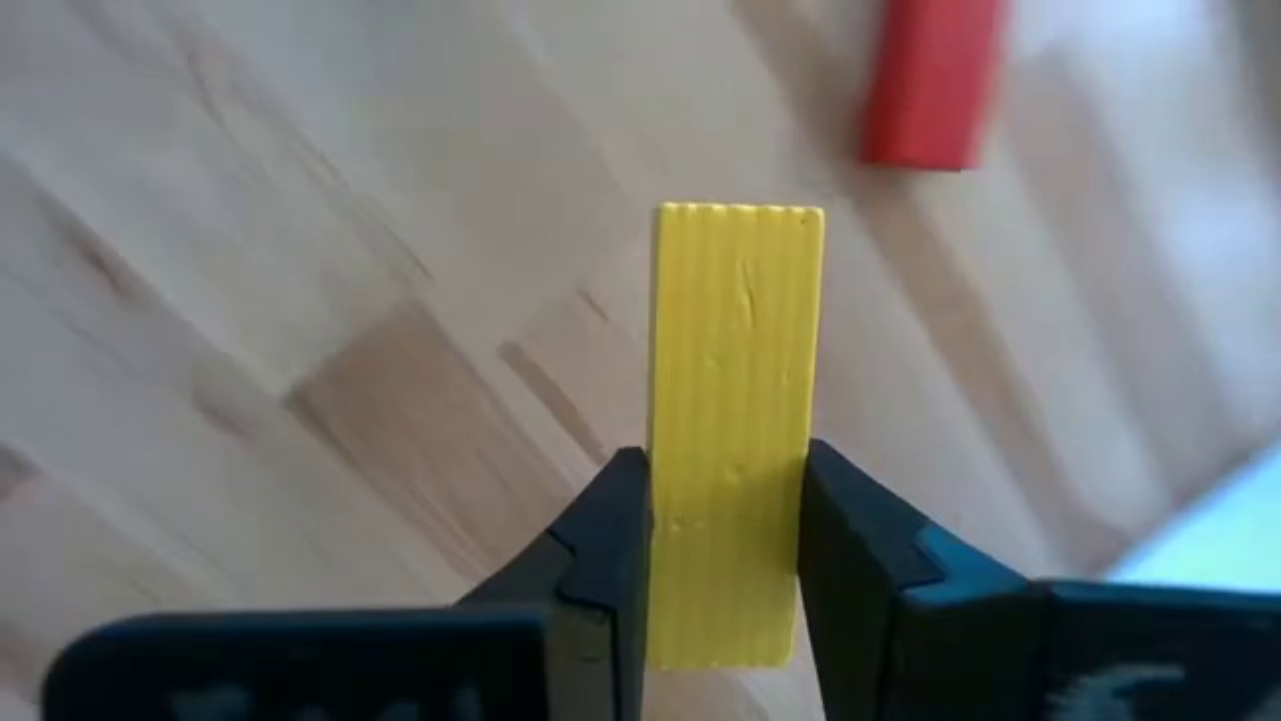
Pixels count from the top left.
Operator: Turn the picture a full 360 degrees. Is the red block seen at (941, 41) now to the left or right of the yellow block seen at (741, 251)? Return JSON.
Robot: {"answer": "right"}
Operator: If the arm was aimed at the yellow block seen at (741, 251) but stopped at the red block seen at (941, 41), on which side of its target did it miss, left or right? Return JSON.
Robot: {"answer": "right"}
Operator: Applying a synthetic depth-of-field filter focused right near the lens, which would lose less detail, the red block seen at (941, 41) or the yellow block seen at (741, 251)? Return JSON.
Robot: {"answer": "the yellow block"}
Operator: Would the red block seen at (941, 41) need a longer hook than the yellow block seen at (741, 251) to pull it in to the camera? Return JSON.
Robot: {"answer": "yes"}
